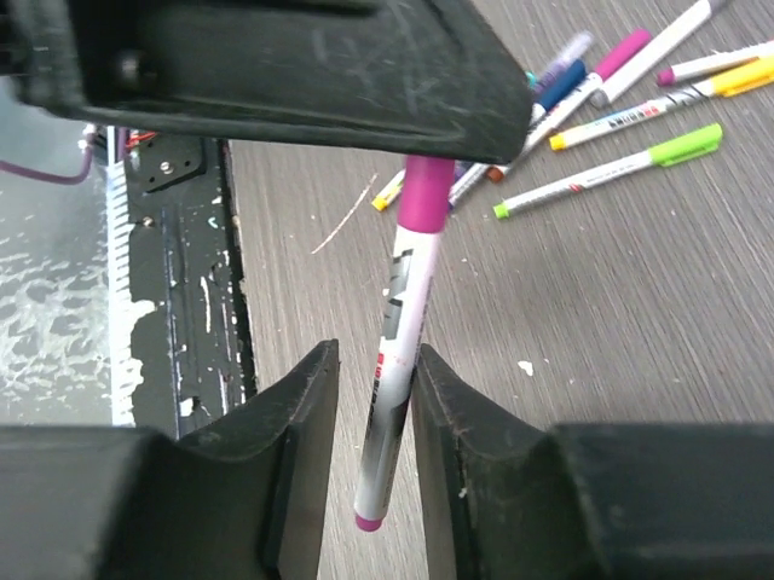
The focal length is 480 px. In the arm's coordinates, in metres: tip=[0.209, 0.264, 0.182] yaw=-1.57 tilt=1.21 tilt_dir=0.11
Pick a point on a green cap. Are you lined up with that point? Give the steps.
Green cap: pixel (703, 141)
Spot straight below the gripper: (454, 403)
Gap right in the picture: about 0.163 m
Gap up in the picture: about 0.149 m
Picture right, in the arm's axes = (cos(yaw), sin(yaw)) = (cos(-1.57), sin(-1.57)) = (0.001, -1.000)
Picture up, in the arm's axes = (-sin(yaw), cos(yaw)) = (1.000, 0.001)
Move = gap right * picture right + gap up * picture up = 0.163 * (0.001, -1.000) + 0.149 * (1.000, 0.001) = (0.149, -0.163) m
New position = tip + move = (0.209, 0.264) + (0.149, -0.163) = (0.358, 0.101) m
Distance to move = sqrt(0.149^2 + (-0.163)^2) = 0.221 m
Lined up (within 0.02 m)? 0.221 >= 0.02, so no
